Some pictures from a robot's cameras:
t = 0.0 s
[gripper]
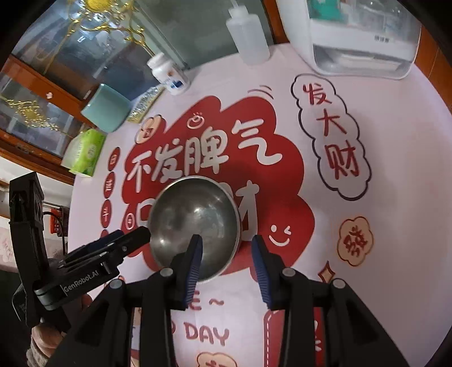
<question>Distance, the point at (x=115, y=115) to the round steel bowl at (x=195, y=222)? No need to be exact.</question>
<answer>39 centimeters</answer>
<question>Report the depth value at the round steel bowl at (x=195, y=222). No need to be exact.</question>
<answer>19 centimeters</answer>
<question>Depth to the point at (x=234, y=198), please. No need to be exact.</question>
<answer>22 centimeters</answer>
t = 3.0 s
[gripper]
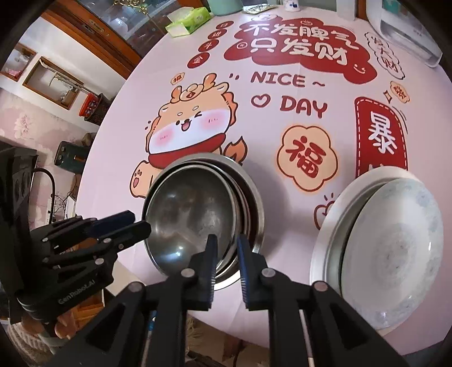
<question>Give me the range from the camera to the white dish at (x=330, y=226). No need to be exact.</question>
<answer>16 centimeters</answer>
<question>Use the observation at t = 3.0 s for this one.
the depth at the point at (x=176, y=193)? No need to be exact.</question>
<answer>17 centimeters</answer>
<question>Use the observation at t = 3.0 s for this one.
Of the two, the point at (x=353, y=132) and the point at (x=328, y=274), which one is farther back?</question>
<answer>the point at (x=353, y=132)</answer>
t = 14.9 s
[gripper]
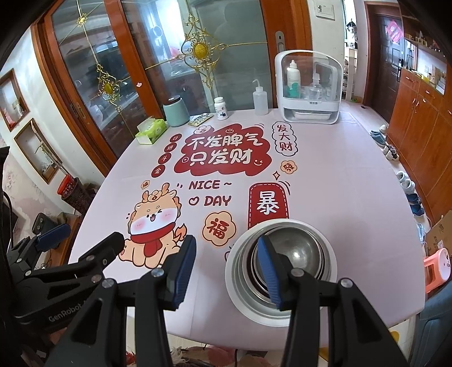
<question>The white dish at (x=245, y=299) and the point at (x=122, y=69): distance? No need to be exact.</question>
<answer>116 centimeters</answer>
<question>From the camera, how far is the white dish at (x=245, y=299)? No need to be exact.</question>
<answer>28 centimeters</answer>
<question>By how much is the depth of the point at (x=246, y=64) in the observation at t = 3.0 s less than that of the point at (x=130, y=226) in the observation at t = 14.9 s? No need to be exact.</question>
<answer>19 centimeters</answer>
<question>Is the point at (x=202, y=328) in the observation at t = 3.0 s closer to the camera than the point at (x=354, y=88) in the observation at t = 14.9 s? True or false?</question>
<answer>true</answer>
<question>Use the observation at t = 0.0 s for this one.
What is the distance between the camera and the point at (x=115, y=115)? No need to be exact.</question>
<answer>36 centimeters</answer>
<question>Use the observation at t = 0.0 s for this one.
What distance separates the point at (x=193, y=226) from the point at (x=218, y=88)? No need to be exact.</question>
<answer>26 centimeters</answer>
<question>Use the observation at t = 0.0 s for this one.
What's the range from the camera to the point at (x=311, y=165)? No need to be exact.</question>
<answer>19 centimeters</answer>
